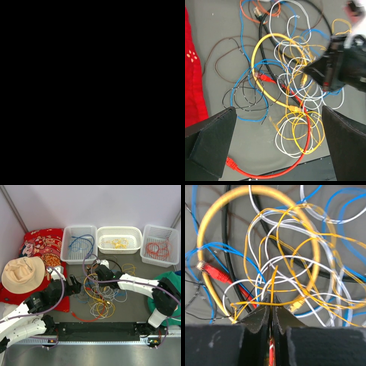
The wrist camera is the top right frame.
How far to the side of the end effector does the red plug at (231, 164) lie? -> 10 centimetres left
